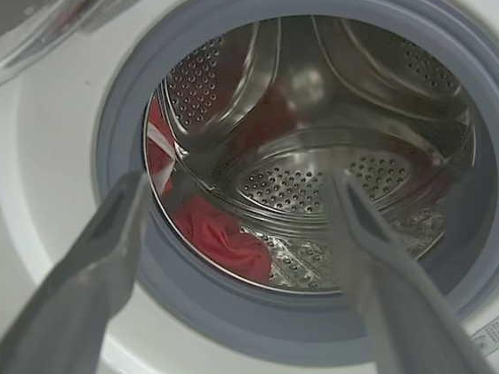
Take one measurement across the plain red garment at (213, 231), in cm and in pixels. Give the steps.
Physical span: about 15.4 cm
Edge pixels: (180, 207), (269, 274)
Span in the image = sqrt((269 - 180)^2 + (274 - 207)^2) = 111 px
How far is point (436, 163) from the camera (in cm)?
71.8
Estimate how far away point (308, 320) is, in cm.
43.2
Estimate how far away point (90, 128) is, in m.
0.357
